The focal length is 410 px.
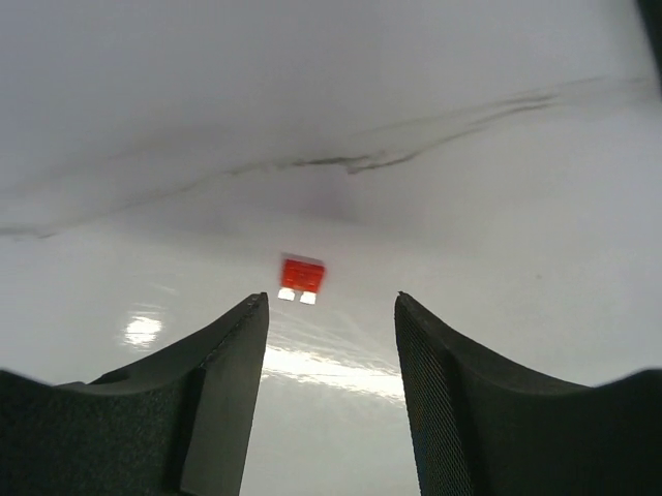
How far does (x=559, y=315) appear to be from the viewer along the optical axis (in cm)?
20.3

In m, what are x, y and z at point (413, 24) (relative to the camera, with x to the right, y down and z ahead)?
(0.033, -0.092, 0.164)

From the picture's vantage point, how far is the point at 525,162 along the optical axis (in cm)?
18.2

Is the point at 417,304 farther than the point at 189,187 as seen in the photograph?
No

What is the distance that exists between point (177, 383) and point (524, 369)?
0.07 m

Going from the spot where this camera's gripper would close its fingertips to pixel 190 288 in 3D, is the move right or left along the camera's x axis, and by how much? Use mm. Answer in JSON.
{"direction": "left", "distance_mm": 57}

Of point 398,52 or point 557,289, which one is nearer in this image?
point 398,52

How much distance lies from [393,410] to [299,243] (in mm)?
101

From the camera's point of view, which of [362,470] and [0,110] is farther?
[362,470]

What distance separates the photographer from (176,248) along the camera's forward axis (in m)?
0.18

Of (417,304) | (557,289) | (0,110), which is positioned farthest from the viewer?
(557,289)

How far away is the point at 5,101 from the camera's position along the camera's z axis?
0.519 ft

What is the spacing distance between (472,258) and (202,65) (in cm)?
14.5

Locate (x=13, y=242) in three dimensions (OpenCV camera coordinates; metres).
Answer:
(-0.136, -0.003, 0.172)

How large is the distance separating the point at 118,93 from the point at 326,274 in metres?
0.11

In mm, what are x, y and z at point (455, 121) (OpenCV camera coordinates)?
(54, -56, 175)

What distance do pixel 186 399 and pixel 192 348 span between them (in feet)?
0.07

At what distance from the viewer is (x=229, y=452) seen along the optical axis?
0.328 feet

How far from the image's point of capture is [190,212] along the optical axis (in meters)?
0.17

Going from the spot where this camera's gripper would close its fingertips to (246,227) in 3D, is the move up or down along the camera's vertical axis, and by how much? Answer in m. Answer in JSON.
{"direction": "up", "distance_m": 0.028}

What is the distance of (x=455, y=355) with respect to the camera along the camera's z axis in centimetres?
8.6

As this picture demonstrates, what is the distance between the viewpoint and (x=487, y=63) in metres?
0.17

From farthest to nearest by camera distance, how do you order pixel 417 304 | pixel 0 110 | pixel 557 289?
pixel 557 289 > pixel 0 110 > pixel 417 304

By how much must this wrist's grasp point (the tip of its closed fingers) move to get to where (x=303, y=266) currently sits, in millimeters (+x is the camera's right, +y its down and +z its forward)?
(-6, -11, 35)

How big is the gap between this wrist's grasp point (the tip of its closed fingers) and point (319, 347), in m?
0.05

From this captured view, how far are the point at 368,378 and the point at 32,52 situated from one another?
200 mm

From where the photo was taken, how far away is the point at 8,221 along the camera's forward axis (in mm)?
169
